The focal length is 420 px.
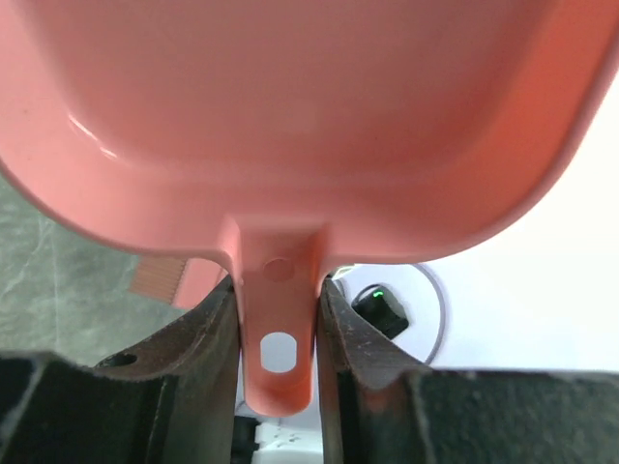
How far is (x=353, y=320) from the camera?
0.333 ft

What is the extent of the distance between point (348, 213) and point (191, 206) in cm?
4.8

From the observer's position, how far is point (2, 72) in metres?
0.100

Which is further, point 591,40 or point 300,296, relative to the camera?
point 300,296

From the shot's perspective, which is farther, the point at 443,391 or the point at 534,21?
the point at 534,21

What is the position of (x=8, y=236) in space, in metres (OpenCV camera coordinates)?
(-0.396, 0.006, 0.534)

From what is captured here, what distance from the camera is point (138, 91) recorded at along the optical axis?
126 millimetres

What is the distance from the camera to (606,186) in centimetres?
76.7

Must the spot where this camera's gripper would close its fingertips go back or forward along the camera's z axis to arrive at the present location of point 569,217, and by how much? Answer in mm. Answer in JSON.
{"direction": "forward", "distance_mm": 639}

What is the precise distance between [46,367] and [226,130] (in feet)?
0.350

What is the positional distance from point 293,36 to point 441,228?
0.226ft

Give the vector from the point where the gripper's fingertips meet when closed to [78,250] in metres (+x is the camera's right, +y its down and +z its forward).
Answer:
(-0.366, 0.012, 0.518)

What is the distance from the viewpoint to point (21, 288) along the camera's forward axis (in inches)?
20.91

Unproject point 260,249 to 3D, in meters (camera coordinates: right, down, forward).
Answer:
(-0.015, 0.005, 0.126)

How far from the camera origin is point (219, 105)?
128mm

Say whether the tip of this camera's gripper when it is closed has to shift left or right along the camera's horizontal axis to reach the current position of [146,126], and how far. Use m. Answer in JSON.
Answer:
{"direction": "left", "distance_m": 0.042}

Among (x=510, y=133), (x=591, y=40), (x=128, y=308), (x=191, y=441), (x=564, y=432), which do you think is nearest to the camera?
(x=564, y=432)

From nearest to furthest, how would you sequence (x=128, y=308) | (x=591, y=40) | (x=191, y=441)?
1. (x=191, y=441)
2. (x=591, y=40)
3. (x=128, y=308)

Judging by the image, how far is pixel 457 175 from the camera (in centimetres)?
12.7

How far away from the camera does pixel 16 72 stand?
10.4cm

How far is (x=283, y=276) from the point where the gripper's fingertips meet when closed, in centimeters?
2.1

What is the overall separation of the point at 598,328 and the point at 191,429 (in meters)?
0.931

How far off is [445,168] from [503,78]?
29mm

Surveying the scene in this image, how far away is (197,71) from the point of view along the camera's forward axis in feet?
0.406

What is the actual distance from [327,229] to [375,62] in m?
0.050

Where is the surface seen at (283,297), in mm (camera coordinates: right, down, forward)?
(-8, 21, 132)

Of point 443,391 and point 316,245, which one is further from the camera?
point 316,245
